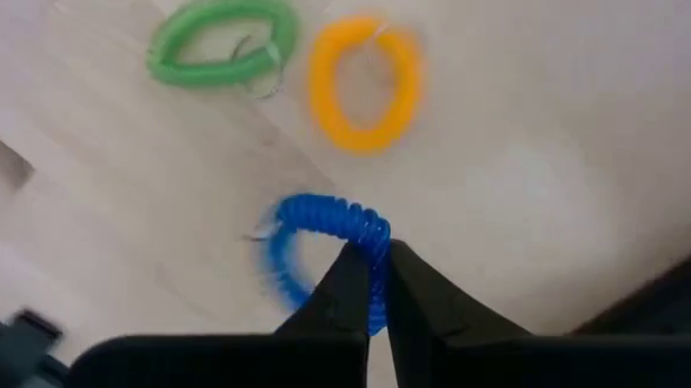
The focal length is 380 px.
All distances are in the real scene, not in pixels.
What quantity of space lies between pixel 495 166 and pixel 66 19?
0.192 metres

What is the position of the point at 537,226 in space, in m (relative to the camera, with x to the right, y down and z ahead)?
(0.091, 0.015, 0.182)

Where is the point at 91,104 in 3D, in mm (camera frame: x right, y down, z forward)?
(-111, -39, 162)

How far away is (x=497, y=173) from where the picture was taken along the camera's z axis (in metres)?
0.174

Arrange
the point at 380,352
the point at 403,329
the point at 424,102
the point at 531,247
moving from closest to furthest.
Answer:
the point at 403,329 < the point at 424,102 < the point at 531,247 < the point at 380,352

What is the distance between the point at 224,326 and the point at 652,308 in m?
0.217

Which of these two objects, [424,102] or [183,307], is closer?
[424,102]

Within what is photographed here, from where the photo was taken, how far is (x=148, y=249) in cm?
18.6

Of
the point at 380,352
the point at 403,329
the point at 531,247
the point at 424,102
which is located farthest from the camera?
the point at 380,352

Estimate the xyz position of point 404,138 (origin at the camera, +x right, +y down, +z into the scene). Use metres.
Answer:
(0.026, -0.024, 0.167)

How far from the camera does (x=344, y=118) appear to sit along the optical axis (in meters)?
0.163

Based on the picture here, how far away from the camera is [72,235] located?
0.183 m

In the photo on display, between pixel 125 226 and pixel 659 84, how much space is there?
24.7 centimetres

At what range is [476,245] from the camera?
0.186 meters

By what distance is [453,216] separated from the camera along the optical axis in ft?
0.592

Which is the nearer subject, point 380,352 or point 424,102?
point 424,102

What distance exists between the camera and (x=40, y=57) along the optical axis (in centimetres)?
15.5

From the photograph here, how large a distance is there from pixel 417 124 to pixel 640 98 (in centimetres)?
9.5

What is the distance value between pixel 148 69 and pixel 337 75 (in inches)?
3.13

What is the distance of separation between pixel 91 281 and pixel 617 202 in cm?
26.1

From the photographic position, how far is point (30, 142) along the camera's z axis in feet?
0.550

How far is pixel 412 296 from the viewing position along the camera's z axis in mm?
73

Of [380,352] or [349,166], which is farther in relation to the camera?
[380,352]
